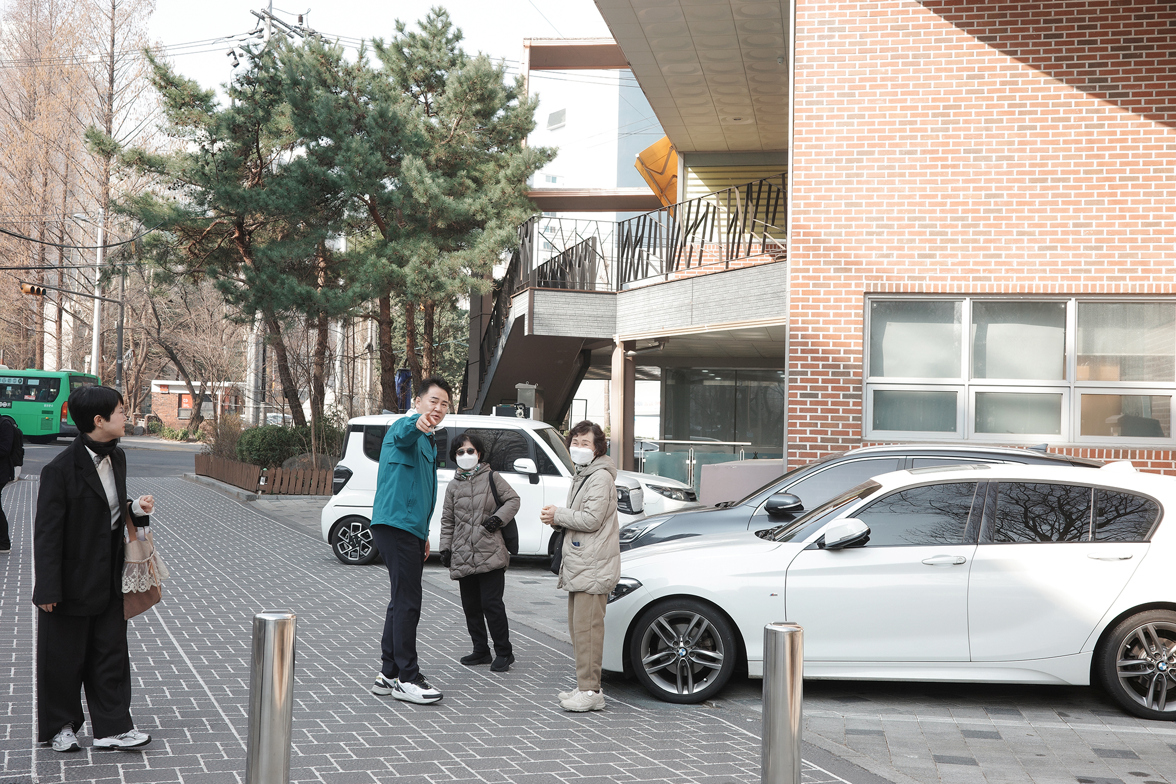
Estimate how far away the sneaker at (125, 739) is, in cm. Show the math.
Opposite edges: (92, 742), (150, 737)
Physical span across the view: about 27.8 cm
Apparent span = sqrt((150 - 92)^2 + (742 - 737)^2) = 58 px
Focal length: about 1310 px
Distance from the camera = focal length * physical span / apparent span = 1310 * 27.8 / 58 = 627.9 cm
